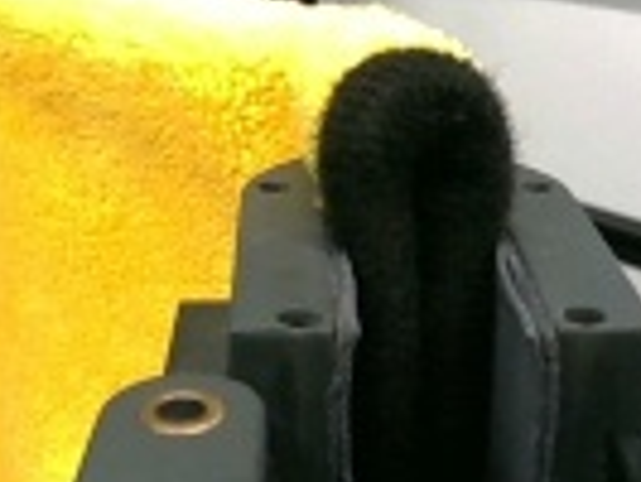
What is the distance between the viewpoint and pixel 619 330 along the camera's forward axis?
0.078 m

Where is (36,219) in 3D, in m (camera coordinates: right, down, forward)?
(-0.046, -0.004, 0.169)

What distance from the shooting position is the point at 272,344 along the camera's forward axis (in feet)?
0.250

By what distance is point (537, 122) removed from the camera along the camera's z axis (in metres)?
1.393

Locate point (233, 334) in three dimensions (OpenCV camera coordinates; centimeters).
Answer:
(-0.6, 0.7, 7.6)

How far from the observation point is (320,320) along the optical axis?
78 millimetres

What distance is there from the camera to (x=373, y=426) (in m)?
0.090

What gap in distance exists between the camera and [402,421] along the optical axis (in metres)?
0.090

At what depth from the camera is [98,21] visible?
0.154m

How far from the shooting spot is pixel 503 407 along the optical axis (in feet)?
0.289

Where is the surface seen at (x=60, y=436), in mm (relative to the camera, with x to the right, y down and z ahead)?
(-43, 32, 175)

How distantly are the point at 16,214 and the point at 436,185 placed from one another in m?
0.099

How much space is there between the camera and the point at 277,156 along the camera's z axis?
0.422ft
